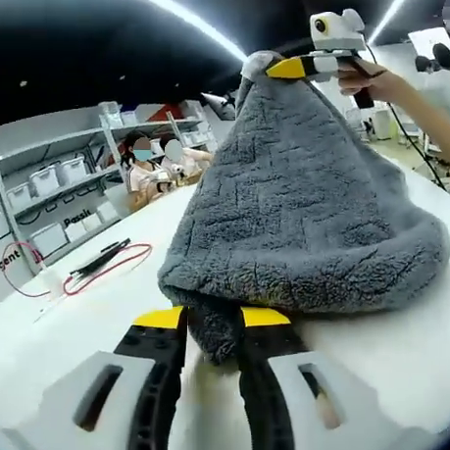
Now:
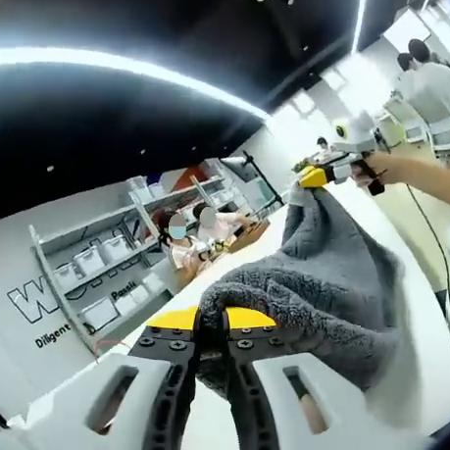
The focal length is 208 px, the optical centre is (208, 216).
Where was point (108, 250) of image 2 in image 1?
[66, 171]
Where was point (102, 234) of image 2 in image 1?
[64, 157]
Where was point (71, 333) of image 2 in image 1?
[19, 261]
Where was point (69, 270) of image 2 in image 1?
[23, 190]
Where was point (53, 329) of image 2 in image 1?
[2, 256]
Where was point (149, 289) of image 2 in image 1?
[102, 218]
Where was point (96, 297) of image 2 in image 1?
[48, 222]
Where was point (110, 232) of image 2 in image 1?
[72, 155]
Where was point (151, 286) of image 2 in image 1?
[105, 215]
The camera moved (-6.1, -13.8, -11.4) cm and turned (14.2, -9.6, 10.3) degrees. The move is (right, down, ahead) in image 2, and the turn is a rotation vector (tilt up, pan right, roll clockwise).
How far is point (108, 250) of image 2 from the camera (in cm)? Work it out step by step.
Match in image 1: (66, 171)
Lens distortion: too large to triangulate
Depth: about 214.1 cm
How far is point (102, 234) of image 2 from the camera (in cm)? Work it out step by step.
Match in image 1: (64, 157)
Lens distortion: too large to triangulate
Depth: about 268.0 cm
